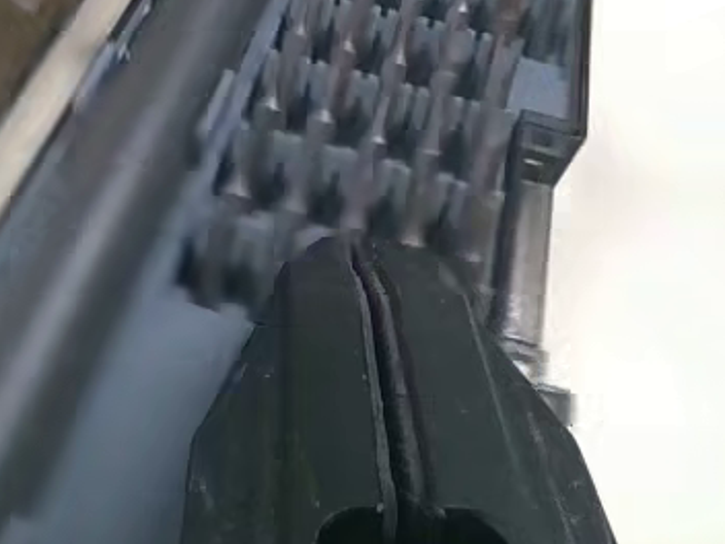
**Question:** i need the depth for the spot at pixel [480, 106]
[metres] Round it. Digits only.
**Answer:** 0.13

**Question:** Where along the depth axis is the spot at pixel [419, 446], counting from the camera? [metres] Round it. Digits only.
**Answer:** 0.06

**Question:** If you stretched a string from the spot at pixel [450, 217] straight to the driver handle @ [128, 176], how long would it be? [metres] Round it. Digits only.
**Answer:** 0.05

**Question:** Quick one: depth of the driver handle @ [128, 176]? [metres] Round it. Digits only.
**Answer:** 0.11

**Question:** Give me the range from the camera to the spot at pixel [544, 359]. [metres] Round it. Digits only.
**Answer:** 0.12

